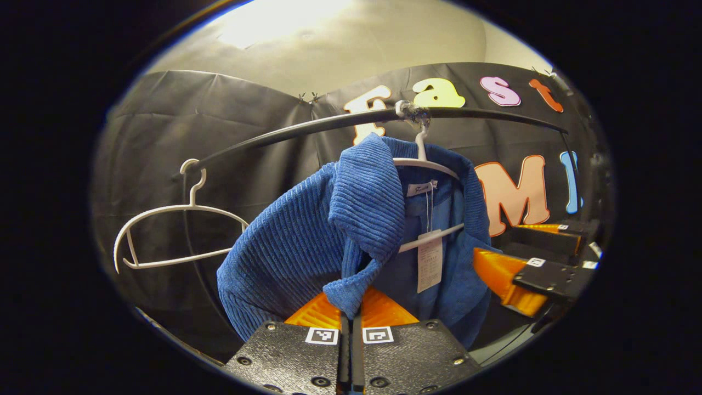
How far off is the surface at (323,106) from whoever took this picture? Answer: Roughly 90.8 cm from the viewpoint.
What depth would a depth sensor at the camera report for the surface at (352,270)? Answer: I'd say 10.3 cm.
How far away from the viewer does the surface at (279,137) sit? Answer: 18.5 cm.
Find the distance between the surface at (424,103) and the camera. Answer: I'd say 58.4 cm.
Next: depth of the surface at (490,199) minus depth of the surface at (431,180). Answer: The surface at (490,199) is farther by 27.4 cm.
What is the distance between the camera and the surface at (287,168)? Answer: That's 73.8 cm.
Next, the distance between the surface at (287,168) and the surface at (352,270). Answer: I get 72.9 cm.
